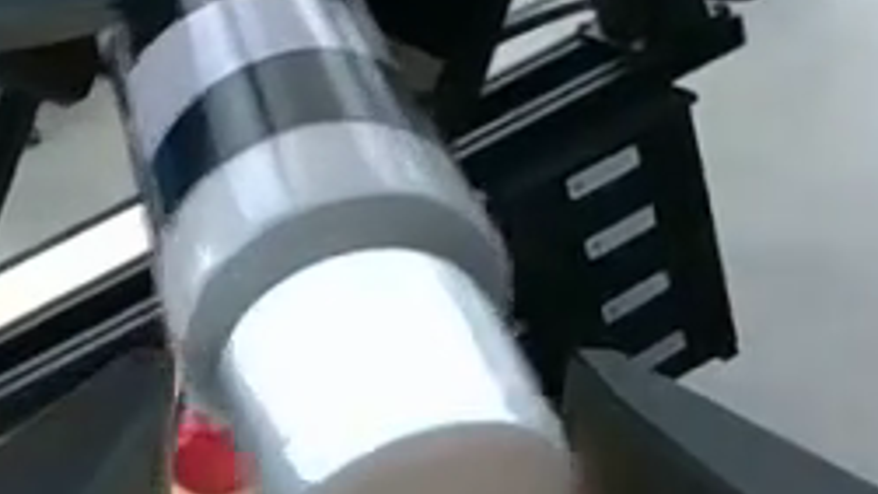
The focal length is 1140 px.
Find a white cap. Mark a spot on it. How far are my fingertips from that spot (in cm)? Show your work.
Where the fingertips would meet: pixel (378, 395), depth ≈ 11.0 cm
White cap: pixel (397, 432), depth ≈ 8.4 cm
Ahead = object depth - fingertip depth = 8.4 - 11.0 = -2.6 cm
Right of the fingertips ≈ -0.1 cm
Down from the fingertips ≈ -0.2 cm
Total distance = √(ahead² + right² + down²) = √((-2.6)² + (-0.1)² + (-0.2)²) = 2.6 cm
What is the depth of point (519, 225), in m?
0.623
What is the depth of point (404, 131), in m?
0.110
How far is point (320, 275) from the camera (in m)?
0.099
